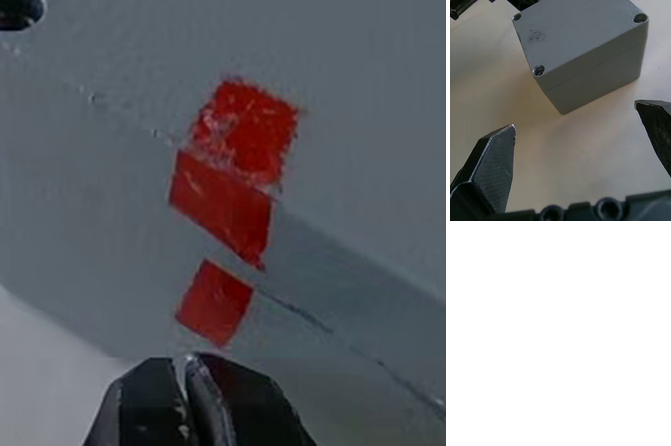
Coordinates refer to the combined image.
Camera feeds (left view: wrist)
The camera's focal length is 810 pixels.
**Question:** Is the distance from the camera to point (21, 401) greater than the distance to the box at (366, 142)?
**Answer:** Yes.

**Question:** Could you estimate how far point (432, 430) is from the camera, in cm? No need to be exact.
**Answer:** 9 cm, roughly.

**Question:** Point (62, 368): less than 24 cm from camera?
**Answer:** Yes.

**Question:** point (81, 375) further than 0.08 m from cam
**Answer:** Yes.

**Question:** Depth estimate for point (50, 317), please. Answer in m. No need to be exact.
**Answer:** Its depth is about 0.13 m.

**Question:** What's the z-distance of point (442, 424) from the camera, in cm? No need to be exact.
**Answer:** That's 9 cm.

